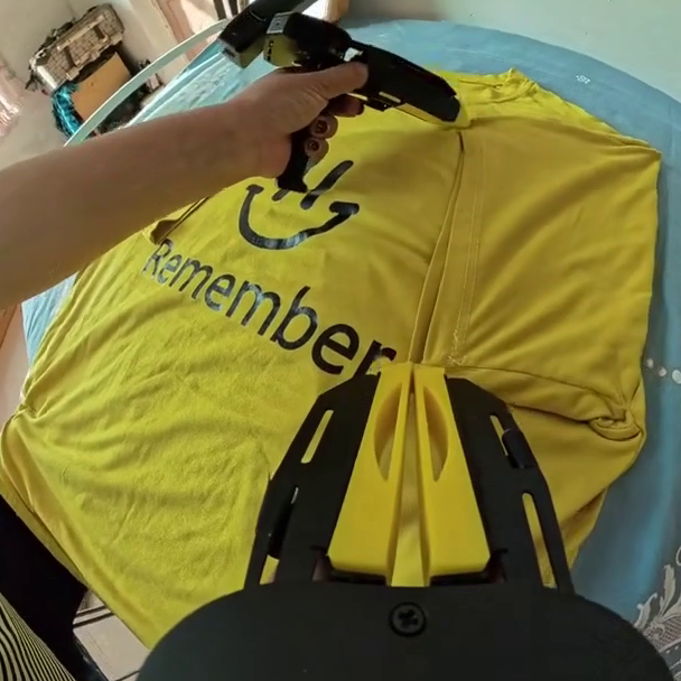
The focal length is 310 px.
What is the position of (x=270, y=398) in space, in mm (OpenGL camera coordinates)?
(-60, -47, -263)

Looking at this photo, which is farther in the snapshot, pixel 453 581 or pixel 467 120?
pixel 467 120

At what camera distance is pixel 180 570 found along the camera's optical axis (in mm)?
232

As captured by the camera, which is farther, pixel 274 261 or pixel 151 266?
pixel 151 266

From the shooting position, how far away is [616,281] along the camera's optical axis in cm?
20.3

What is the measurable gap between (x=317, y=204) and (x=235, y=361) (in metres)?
0.183

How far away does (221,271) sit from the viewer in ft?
1.123

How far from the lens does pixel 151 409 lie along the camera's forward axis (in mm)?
307

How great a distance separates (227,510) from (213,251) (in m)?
0.278

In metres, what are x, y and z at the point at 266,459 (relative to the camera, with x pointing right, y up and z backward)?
(-0.064, -0.094, -0.243)

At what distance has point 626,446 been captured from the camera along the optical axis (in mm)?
152

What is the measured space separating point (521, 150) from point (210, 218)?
38.5cm

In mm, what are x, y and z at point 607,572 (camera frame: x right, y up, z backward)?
(187, -169, -129)

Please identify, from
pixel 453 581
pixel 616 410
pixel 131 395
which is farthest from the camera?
pixel 131 395

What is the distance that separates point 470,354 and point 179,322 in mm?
304

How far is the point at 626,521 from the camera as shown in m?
0.138

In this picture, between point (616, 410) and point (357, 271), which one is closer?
point (616, 410)

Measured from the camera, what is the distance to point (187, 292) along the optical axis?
348mm

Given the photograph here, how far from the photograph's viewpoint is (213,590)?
214 mm

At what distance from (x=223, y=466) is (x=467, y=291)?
0.832 feet

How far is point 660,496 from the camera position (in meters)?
0.133

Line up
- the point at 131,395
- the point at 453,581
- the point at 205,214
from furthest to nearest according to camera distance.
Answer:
1. the point at 205,214
2. the point at 131,395
3. the point at 453,581

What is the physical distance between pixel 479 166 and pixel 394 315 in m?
0.197
